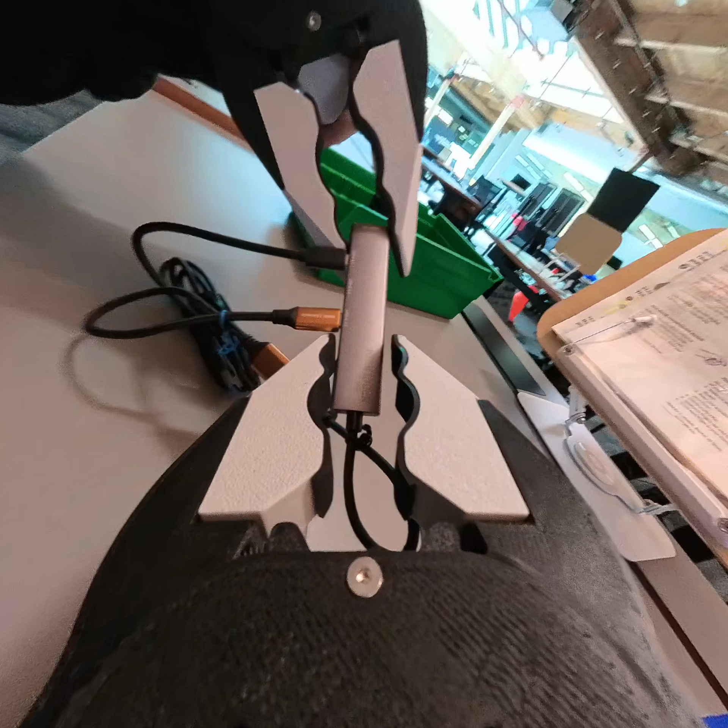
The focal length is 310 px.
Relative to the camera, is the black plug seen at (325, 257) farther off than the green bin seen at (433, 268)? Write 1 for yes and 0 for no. 0
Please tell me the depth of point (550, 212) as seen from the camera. Point (550, 212) appears at a camera distance of 251.6 cm.
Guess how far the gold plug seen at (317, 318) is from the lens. The range from the camera to the gold plug seen at (317, 318) is 14.5 cm.
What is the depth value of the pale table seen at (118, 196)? The camera is separated from the pale table seen at (118, 196) by 28.7 cm.
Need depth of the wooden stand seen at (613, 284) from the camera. The wooden stand seen at (613, 284) sits 37.9 cm from the camera.
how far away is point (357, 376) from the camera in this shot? Point (357, 376) appears at a camera distance of 13.2 cm.
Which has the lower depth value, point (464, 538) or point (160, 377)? Of point (464, 538) and point (160, 377), the shallower in depth is point (464, 538).
